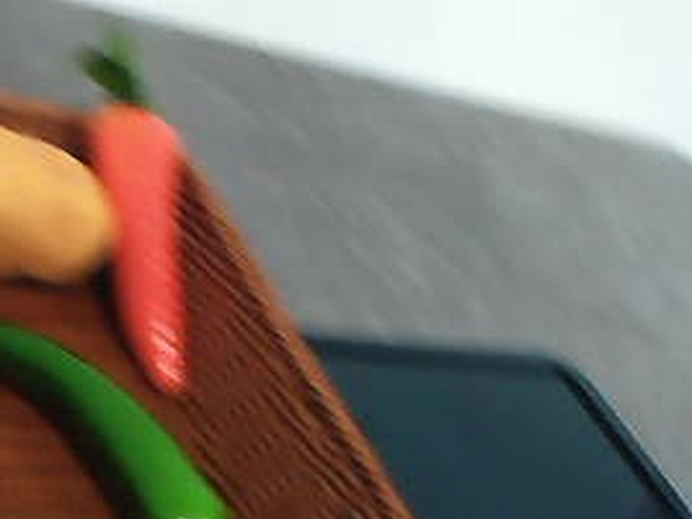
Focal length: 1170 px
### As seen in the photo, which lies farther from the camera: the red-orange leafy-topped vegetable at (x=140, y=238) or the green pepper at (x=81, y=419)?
The red-orange leafy-topped vegetable

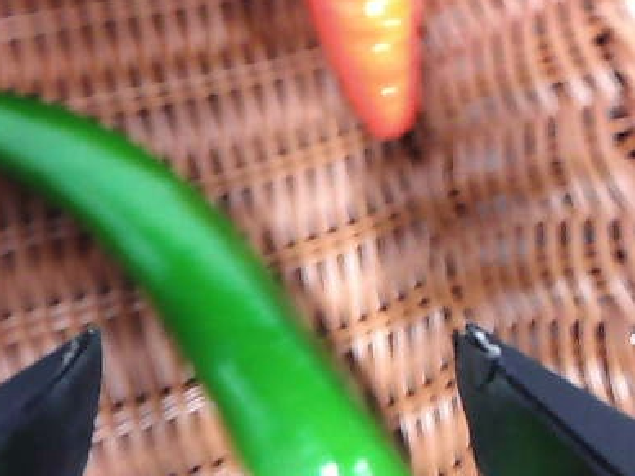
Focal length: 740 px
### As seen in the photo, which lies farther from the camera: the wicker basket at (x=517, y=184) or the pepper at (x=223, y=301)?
The wicker basket

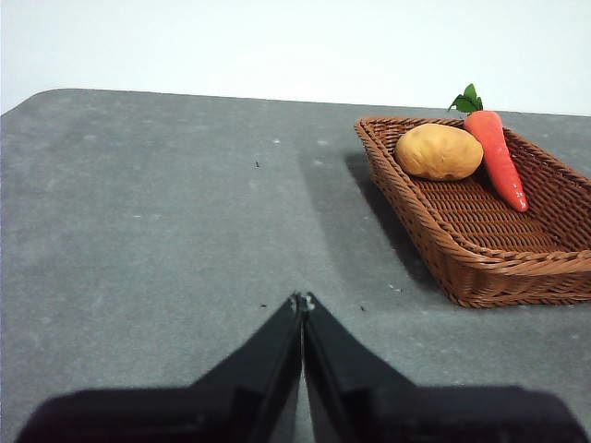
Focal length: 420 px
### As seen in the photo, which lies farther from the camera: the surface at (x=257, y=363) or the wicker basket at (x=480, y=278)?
The wicker basket at (x=480, y=278)

